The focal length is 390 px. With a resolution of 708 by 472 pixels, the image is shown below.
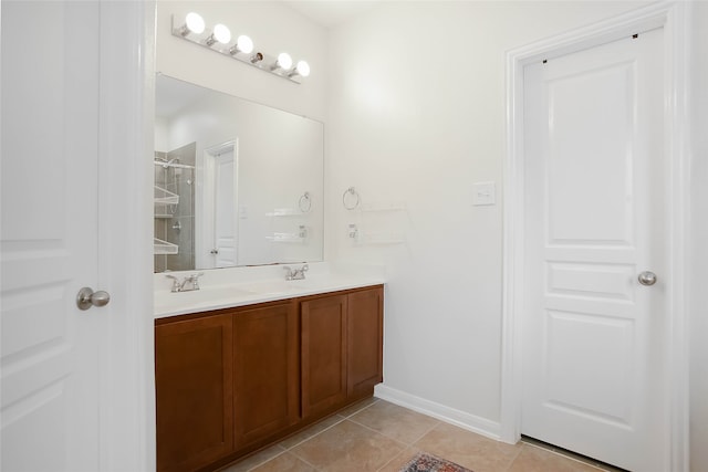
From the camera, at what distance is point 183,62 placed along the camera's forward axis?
2.11 meters

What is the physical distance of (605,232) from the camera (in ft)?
6.03

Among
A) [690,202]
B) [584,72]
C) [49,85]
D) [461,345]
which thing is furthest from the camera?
[461,345]

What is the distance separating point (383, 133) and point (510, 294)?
1.31 metres

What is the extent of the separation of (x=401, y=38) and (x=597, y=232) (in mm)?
1668

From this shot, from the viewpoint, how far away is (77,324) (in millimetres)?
1060

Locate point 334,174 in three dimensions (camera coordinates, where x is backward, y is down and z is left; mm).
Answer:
(-2889, -464, 145)

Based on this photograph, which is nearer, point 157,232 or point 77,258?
point 77,258

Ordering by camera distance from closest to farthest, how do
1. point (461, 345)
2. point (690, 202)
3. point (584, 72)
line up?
1. point (690, 202)
2. point (584, 72)
3. point (461, 345)

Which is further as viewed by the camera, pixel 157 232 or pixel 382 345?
pixel 382 345

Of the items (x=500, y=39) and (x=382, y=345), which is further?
(x=382, y=345)

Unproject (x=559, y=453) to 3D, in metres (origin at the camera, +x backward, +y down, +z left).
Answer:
(-1.94, 1.10, -1.03)

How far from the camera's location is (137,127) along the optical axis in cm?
117

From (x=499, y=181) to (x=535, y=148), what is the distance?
25 centimetres

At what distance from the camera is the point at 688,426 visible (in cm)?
159

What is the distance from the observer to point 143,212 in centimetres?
119

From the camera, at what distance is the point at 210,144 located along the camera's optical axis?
2244 millimetres

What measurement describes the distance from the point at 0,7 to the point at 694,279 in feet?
7.79

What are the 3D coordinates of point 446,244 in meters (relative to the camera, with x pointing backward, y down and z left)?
(-2.29, 0.05, -0.55)

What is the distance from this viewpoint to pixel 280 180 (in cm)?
264

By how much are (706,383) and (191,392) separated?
2.10 metres

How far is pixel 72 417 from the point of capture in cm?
106

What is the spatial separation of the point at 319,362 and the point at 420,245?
36.3 inches
